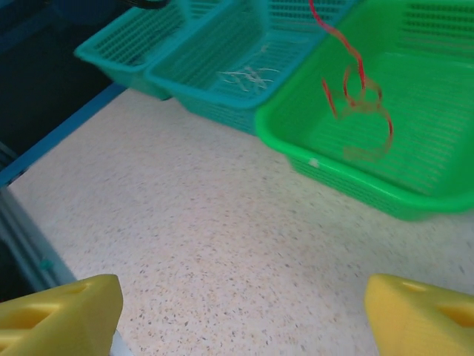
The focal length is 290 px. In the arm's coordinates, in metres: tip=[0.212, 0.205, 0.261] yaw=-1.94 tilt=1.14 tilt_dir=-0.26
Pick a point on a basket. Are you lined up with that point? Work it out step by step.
Basket: pixel (333, 174)
Where the gripper would land if it went straight down: below the image
Offset right in the image ≈ 0.061 m
Offset up in the image ≈ 0.161 m
Image right, in the arm's axes = (cos(yaw), sin(yaw)) = (cos(-1.94), sin(-1.94)) = (-0.361, -0.933)
Image up, in the arm's axes = (-sin(yaw), cos(yaw)) = (0.933, -0.361)
Move = offset right × image right + offset up × image up = 0.061 × (-0.361, -0.933) + 0.161 × (0.933, -0.361) = (0.128, -0.115) m
Target = tip + move = (0.212, 0.205) + (0.128, -0.115) = (0.340, 0.090) m
Distance to move = √(0.128² + (-0.115)²) = 0.172 m
Lined up (within 0.02 m)? 0.172 ≥ 0.02, so no
